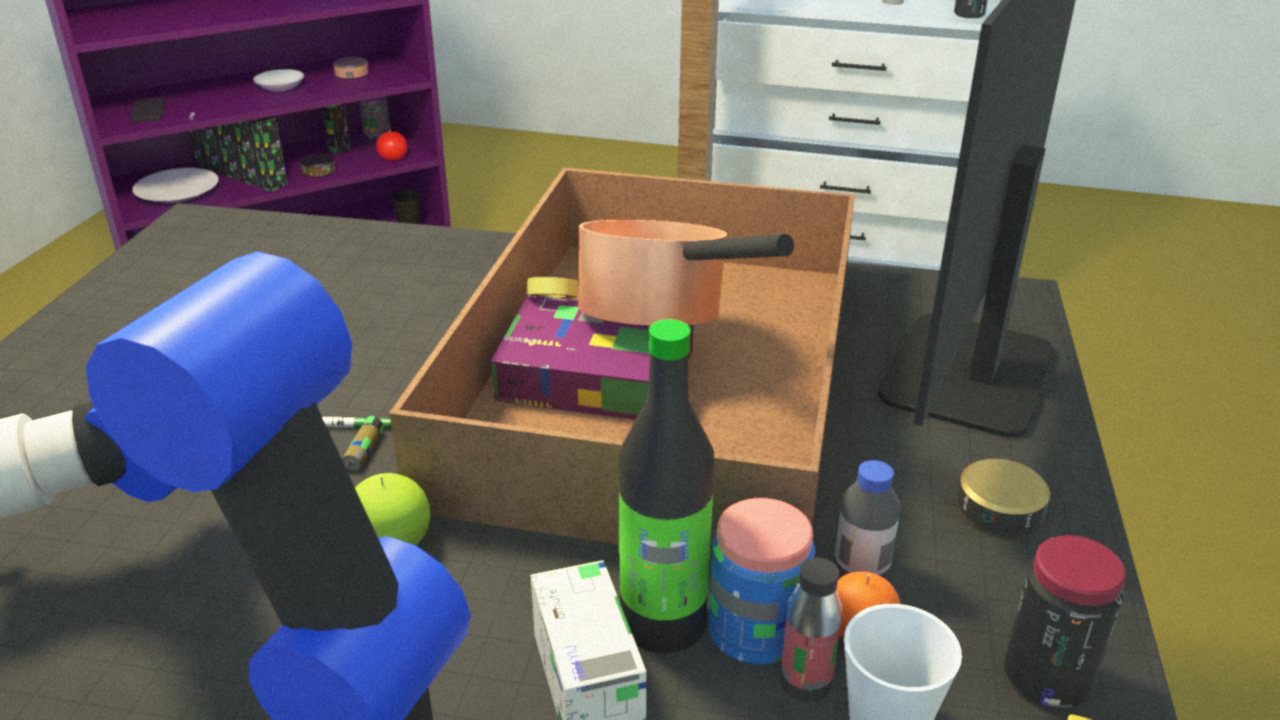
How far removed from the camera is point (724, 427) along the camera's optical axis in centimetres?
121.8

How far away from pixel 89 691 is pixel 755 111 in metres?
2.326

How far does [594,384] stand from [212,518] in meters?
0.413

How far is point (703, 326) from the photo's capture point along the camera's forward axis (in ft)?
4.592

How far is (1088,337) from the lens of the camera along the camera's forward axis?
3041mm

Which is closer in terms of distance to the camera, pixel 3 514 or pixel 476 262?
pixel 3 514

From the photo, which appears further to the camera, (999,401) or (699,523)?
(999,401)

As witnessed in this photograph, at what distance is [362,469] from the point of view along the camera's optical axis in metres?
1.157

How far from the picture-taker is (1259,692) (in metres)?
2.004

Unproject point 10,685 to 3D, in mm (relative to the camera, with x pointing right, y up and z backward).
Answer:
(-521, -269, -915)

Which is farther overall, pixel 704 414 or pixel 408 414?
pixel 704 414

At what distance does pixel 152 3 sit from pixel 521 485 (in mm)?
2163

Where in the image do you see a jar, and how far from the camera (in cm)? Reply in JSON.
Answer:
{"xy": [756, 577], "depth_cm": 88.0}

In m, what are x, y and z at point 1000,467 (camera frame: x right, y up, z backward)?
(0.362, -0.108, -1.109)

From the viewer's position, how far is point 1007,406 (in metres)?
1.242

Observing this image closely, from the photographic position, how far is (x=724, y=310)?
143.4 cm

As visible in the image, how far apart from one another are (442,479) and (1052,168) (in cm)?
336.7

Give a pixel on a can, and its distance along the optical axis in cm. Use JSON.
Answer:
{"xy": [1003, 497], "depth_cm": 106.9}

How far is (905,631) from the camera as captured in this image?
2.896 ft
